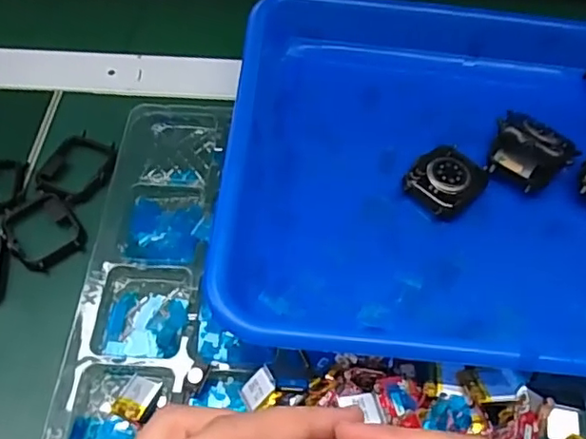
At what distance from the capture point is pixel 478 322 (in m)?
0.287

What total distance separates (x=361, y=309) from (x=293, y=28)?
20.4 centimetres

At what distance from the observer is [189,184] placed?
35.1 centimetres

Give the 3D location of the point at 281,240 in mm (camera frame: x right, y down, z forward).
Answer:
(-6, 11, 294)

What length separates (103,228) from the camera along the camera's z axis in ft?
1.057

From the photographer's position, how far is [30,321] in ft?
1.024

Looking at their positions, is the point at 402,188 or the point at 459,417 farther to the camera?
the point at 402,188

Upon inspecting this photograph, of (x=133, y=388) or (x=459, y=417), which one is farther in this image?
(x=133, y=388)

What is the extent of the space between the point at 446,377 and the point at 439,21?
240 millimetres

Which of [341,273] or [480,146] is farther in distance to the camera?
[480,146]

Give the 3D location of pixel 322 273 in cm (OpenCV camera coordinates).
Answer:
(1.5, 2.7, 29.1)

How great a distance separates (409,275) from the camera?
0.297 m

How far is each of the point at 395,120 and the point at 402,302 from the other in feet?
0.412

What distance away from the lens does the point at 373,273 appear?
0.973 ft

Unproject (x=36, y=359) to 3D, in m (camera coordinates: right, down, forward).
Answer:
(-0.133, 0.073, 0.305)

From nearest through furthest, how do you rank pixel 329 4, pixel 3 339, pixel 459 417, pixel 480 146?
1. pixel 459 417
2. pixel 3 339
3. pixel 480 146
4. pixel 329 4

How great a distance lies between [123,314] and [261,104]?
144 millimetres

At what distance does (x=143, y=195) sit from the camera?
347mm

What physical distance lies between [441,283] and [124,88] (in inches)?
9.86

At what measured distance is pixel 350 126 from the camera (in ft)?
1.154

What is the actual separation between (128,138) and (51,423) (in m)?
0.172

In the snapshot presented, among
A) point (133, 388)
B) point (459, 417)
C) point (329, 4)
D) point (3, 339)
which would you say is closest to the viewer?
point (459, 417)

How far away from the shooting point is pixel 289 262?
0.948 ft
